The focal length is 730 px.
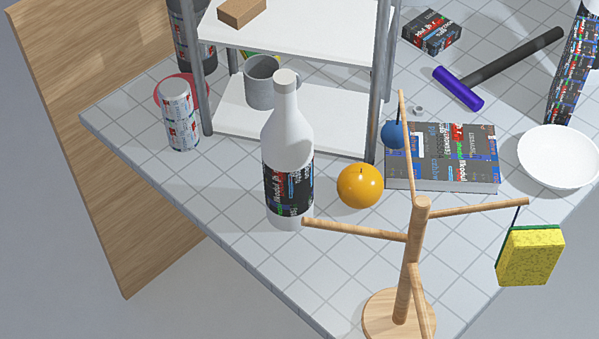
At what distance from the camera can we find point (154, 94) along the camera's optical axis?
1.313m

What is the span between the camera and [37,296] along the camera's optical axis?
2.019 m

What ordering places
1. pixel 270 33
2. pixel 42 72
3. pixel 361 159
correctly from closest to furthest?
pixel 270 33
pixel 361 159
pixel 42 72

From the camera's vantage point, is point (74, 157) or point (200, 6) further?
point (74, 157)

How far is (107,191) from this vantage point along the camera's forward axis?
1682mm

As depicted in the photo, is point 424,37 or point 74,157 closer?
point 424,37

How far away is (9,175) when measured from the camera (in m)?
2.286

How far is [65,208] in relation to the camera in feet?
7.230

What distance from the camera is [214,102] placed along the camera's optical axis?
1.334 m

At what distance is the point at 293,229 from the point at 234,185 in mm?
134

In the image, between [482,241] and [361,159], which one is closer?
[482,241]

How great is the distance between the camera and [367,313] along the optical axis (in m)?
1.049

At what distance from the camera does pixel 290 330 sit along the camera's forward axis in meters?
1.944

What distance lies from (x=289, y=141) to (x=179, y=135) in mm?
291

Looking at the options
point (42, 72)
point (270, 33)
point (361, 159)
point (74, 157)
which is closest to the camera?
point (270, 33)

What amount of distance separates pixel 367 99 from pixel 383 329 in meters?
0.453

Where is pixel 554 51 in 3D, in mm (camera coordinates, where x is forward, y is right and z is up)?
(1406, 488, 227)

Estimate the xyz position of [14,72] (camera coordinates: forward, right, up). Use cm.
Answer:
(257.5, -100.1, 34.1)

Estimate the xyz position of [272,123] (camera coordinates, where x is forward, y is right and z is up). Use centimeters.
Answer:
(99.7, -3.7, 6.3)

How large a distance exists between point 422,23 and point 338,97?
0.805 feet

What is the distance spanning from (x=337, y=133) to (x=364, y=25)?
0.216 meters

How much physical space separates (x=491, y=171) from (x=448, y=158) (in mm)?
72

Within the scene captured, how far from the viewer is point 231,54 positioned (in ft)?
4.352
